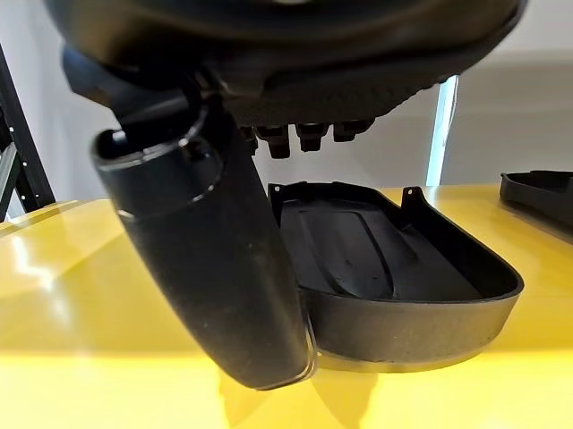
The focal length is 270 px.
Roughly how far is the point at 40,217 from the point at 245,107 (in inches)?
21.19

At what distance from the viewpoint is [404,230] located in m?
0.247

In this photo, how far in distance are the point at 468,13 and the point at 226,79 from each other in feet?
0.152

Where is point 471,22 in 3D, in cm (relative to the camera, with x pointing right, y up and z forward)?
(3.3, 3.5, 4.7)

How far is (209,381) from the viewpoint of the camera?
12.3 cm

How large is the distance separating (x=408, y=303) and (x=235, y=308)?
7.4 centimetres

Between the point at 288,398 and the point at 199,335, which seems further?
the point at 288,398

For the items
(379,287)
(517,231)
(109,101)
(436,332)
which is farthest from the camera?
(517,231)

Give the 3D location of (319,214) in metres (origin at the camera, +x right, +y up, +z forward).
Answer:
(0.036, 0.010, 0.292)

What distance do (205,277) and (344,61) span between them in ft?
0.185

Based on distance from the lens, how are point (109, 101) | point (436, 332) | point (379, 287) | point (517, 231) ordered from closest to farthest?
point (109, 101), point (436, 332), point (379, 287), point (517, 231)

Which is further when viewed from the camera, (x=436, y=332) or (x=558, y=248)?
(x=558, y=248)

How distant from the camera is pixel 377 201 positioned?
0.315 meters

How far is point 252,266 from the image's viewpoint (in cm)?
6.6

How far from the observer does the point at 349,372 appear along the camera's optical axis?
12.3cm

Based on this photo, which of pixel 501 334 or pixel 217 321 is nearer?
pixel 217 321

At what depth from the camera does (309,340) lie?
9.0cm

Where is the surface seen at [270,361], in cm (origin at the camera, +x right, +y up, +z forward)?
(-0.4, -3.9, 7.7)

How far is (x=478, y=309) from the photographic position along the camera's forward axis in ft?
0.372

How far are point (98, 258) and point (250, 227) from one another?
0.853 feet

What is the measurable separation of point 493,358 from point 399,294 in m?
0.059

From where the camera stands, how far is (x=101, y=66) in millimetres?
51

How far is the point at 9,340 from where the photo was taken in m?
0.152
